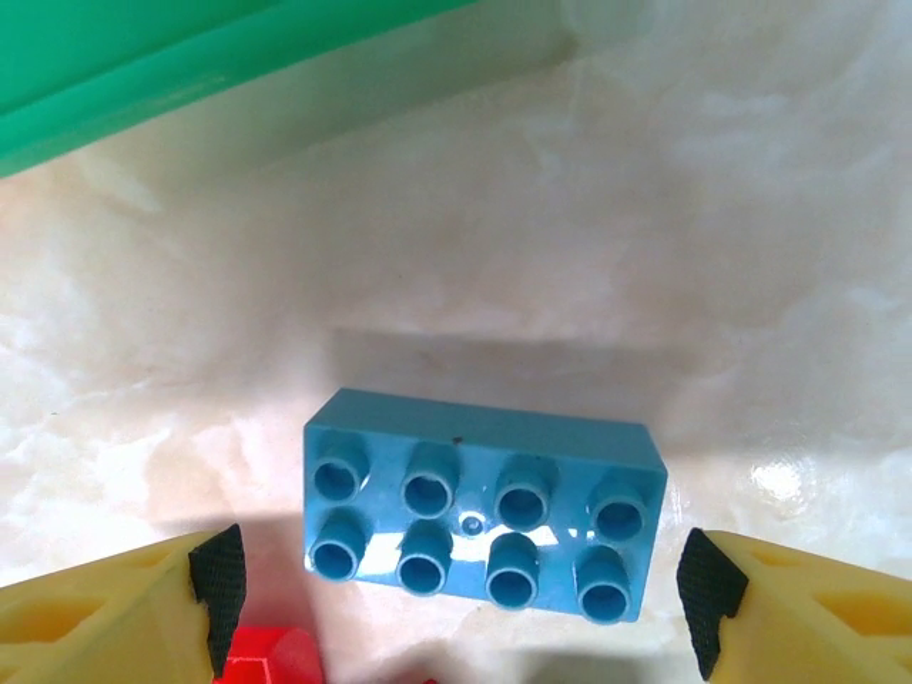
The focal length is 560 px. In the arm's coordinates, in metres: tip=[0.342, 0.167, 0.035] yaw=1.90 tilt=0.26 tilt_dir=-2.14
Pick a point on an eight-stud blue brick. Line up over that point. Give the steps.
Eight-stud blue brick: at (483, 506)
Where the gripper would land: (467, 531)
Offset right in the picture ≈ 0.004 m
Offset up in the picture ≈ 0.005 m
Picture right, in the arm's axes = (cos(yaw), sin(yaw)) = (cos(1.90), sin(1.90)) = (-0.323, 0.946)
Picture up, in the arm's axes = (-sin(yaw), cos(yaw)) = (-0.946, -0.323)
Move = offset right × picture right + offset up × picture up = 0.004 × (-0.323, 0.946) + 0.005 × (-0.946, -0.323) = (-0.006, 0.002) m
Target = tip + move = (0.342, 0.167) + (-0.006, 0.002) = (0.336, 0.169) m
Length of the move = √((-0.006)² + 0.002²) = 0.006 m
Lined up before the move (within 0.02 m)? 0.006 < 0.02, so yes
